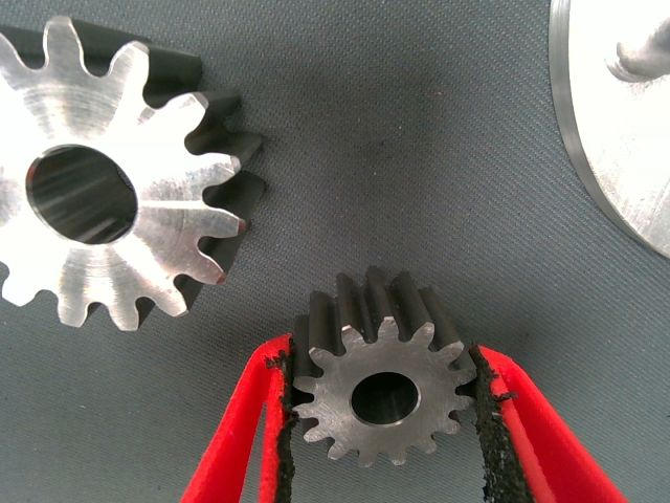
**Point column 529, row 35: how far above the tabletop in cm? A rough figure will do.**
0

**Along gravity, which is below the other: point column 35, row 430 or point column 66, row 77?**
point column 35, row 430

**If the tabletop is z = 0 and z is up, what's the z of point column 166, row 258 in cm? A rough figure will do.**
3

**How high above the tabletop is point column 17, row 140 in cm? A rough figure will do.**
3

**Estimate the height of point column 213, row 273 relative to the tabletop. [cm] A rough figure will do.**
3

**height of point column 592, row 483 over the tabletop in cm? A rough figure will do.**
6

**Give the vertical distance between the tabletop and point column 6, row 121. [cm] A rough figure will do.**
3

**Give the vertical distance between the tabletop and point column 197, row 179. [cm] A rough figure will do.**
3

